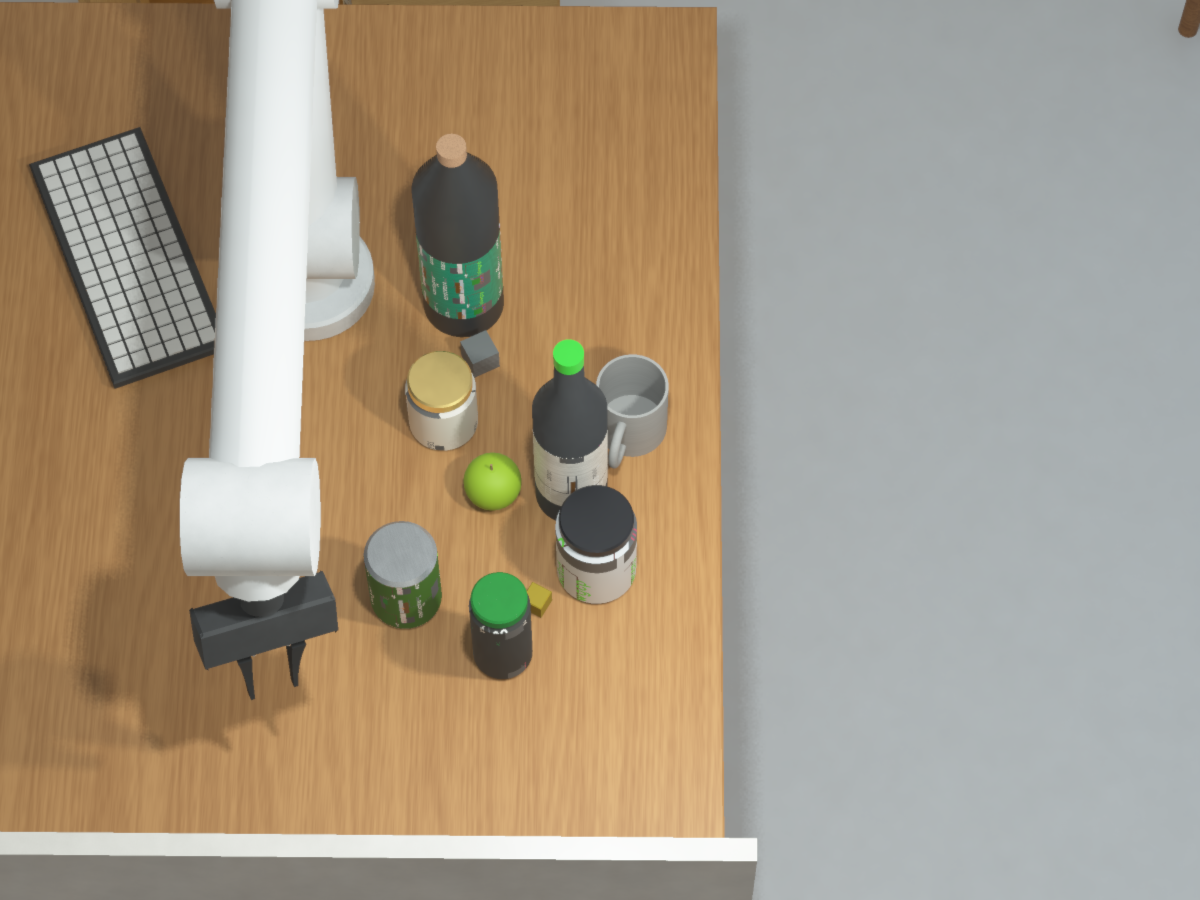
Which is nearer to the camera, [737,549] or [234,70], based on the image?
[234,70]

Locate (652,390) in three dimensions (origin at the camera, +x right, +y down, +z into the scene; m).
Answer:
(0.056, -0.063, 3.285)

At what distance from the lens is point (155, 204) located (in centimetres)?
340.5

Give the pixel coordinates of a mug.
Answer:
[634, 406]

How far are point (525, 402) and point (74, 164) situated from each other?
22.91 inches

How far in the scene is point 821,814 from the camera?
3.926 meters

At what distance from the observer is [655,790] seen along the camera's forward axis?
3.109 metres

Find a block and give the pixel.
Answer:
(539, 599)

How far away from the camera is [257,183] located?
289.5 cm

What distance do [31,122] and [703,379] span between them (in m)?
0.818

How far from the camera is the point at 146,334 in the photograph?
131.11 inches

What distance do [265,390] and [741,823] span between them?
1309 millimetres

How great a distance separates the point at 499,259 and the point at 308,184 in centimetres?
37.4

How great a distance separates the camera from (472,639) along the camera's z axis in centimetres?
312.0

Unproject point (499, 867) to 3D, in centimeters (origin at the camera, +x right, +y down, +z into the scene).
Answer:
(-8.5, 35.3, 261.6)

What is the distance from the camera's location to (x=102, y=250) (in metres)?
3.381

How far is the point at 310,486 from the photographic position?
278.1 centimetres

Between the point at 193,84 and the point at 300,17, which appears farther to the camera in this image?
the point at 193,84
